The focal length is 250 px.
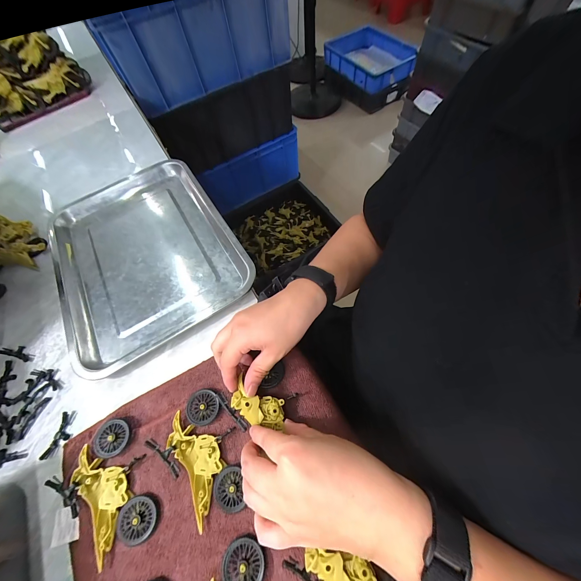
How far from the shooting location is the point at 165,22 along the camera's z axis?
0.612m

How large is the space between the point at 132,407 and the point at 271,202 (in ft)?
3.670

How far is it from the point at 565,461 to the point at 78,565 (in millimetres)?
410

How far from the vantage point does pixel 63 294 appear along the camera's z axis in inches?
14.35

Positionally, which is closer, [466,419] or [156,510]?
[466,419]

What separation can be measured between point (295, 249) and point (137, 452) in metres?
0.926

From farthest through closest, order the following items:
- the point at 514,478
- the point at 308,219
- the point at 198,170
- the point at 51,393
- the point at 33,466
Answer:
the point at 308,219
the point at 198,170
the point at 51,393
the point at 33,466
the point at 514,478

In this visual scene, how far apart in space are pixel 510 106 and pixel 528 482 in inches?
9.48

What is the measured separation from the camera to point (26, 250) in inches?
16.57

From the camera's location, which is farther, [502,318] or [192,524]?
[192,524]

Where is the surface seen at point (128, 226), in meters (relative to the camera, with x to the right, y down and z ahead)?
(-0.289, -0.114, 0.441)

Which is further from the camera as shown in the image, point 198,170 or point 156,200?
point 198,170

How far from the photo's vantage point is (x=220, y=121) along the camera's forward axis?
97.8 cm

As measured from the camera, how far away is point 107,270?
0.400 m

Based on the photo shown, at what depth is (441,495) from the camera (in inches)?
7.52

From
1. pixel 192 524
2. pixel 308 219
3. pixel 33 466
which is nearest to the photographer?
pixel 192 524

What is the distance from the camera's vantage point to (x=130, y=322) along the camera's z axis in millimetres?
354

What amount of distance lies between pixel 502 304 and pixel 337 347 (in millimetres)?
281

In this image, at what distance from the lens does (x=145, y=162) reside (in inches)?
20.76

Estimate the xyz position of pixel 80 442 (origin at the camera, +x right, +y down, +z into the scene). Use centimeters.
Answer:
(-24.3, 17.6, 28.6)

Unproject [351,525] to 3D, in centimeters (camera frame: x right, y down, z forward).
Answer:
(4.1, 15.8, 16.6)

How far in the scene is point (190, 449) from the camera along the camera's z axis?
0.268 meters

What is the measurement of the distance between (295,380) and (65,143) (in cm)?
79.9
